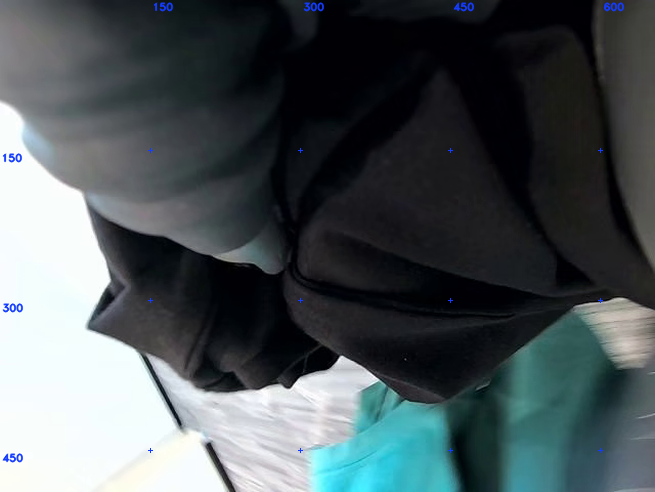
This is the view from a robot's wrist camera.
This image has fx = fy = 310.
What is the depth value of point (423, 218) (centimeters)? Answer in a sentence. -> The camera is 7.2 cm from point (423, 218).
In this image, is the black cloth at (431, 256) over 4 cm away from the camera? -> yep
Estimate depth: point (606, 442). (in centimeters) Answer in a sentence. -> Point (606, 442) sits about 16.4 cm away.
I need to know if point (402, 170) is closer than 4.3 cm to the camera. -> nope
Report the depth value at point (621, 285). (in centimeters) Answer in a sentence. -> The depth is 7.7 cm.
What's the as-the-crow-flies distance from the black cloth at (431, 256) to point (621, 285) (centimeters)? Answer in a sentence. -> It's about 4.9 cm.
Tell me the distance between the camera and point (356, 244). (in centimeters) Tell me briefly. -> Estimated at 8.1 cm.
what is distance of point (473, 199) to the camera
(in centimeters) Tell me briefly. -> Looks like 6.8 cm.
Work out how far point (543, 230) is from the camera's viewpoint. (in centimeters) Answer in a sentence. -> Point (543, 230) sits about 7.3 cm away.
